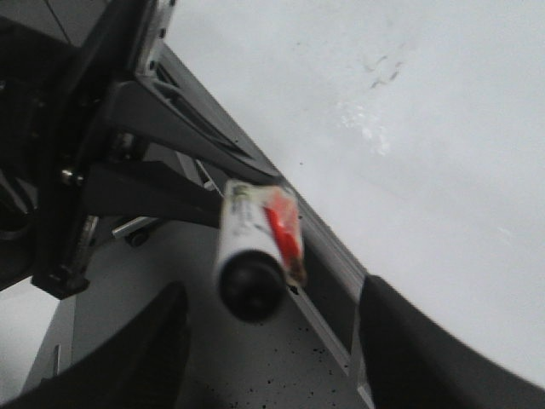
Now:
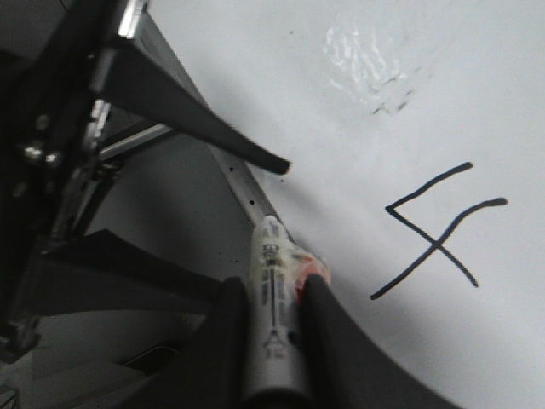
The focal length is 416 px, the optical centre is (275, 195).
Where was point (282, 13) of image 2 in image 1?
[289, 32]
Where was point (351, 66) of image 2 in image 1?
[349, 56]
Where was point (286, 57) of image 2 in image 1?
[296, 64]
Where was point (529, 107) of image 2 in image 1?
[493, 50]
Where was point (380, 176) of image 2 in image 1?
[383, 135]
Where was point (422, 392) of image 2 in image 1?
on the gripper
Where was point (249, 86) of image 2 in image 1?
[266, 94]
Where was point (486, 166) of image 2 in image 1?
[468, 103]
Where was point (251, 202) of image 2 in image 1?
hidden
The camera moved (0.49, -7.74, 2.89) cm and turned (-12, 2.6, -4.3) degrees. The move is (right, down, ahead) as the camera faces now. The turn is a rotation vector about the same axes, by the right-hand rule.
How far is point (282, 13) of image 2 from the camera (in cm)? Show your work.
In image 1: (289, 32)
Lens distortion: small
With the camera's turn undone = (289, 32) rotated by (12, -2.6, 4.3) degrees = (288, -78)
Parallax in y = -78 − 13 = -91 px
Pixels from centre = -78 − 195 = -273 px
Depth = (focal length × move down − pixels from centre × move ahead) ÷ parallax = (416 × (-7.74) − (-273) × 2.89) ÷ (-91) = (-3219.84 − (-788.97)) ÷ (-91) = -2430.87 ÷ (-91) = 26.7 cm
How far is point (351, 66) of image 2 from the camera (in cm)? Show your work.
In image 1: (349, 56)
Lens distortion: small
With the camera's turn undone = (349, 56) rotated by (12, -2.6, 4.3) degrees = (350, -42)
Parallax in y = -42 − 66 = -108 px
Pixels from centre = -42 − 195 = -237 px
Depth = (focal length × move down − pixels from centre × move ahead) ÷ parallax = (416 × (-7.74) − (-237) × 2.89) ÷ (-108) = (-3219.84 − (-684.93)) ÷ (-108) = -2534.91 ÷ (-108) = 23.5 cm
